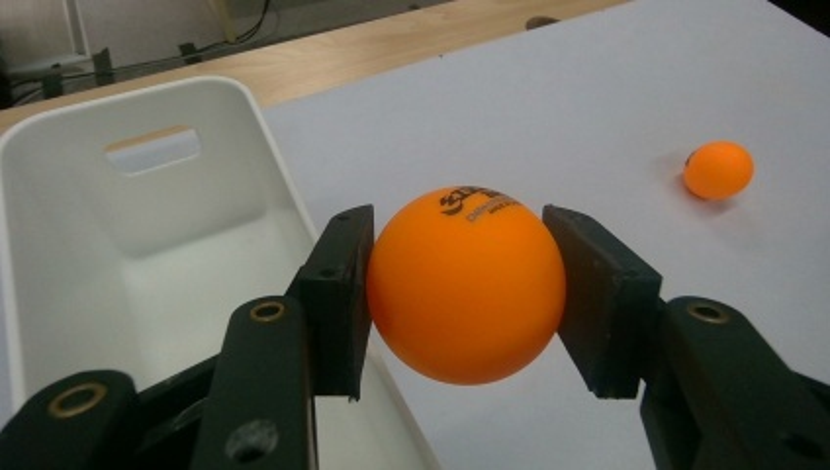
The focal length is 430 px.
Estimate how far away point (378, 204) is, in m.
0.28
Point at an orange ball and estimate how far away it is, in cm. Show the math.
Pixel: (719, 171)
Opposite edges: (718, 141), (718, 198)
Size in pixels = 198 - 141 = 57 px
Real size ≈ 3.9 cm
Depth = focal length × real size / size in pixels = 430 × 3.9 / 57 = 29.4 cm
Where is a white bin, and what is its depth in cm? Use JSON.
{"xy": [157, 232], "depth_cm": 23.9}
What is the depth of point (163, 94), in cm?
19.1
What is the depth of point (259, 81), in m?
0.37
